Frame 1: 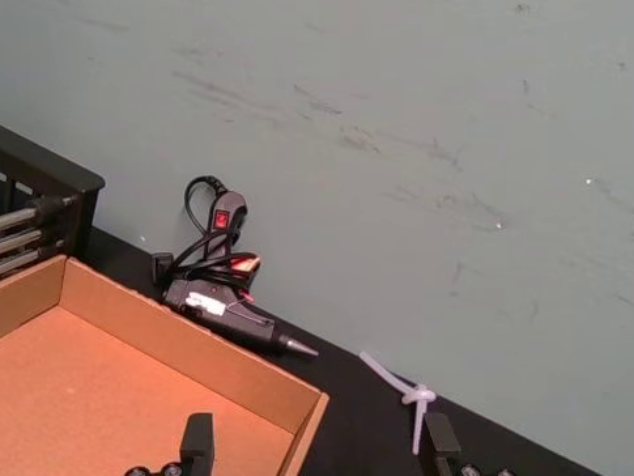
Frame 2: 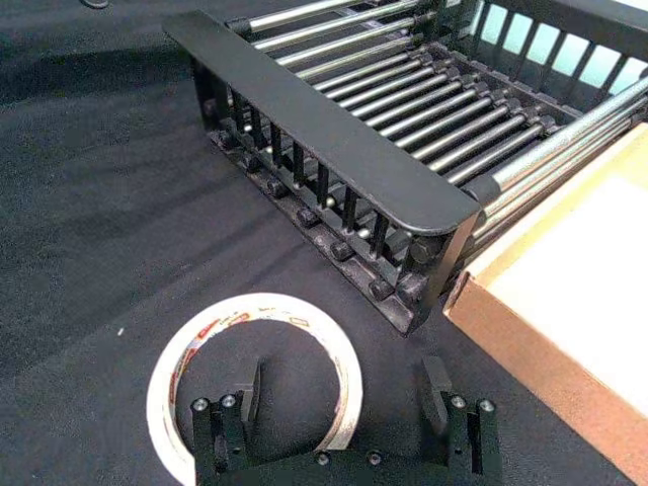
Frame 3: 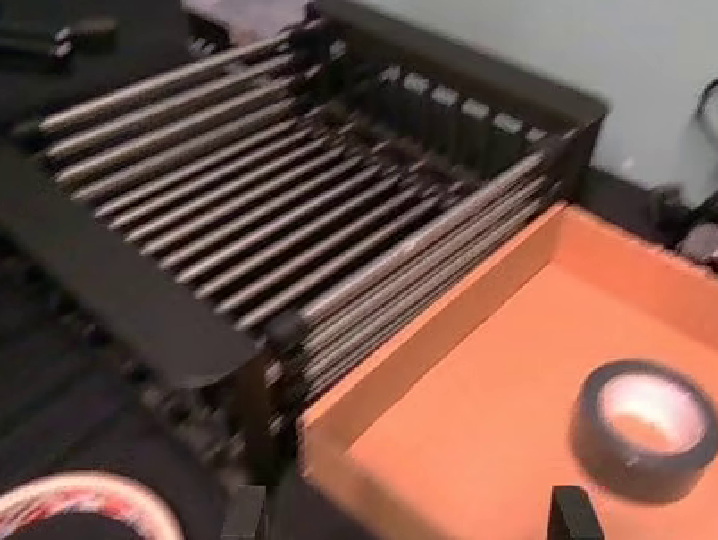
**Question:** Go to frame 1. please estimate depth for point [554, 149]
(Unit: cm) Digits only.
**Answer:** 34.5

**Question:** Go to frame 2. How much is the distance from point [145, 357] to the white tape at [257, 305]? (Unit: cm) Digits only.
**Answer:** 5.9

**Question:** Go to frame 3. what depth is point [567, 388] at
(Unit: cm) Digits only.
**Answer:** 33.4

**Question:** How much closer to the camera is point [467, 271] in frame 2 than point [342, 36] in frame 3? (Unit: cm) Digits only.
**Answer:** 27.9

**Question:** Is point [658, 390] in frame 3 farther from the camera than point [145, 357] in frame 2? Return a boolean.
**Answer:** true

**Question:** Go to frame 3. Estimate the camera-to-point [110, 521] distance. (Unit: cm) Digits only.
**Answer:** 27.8

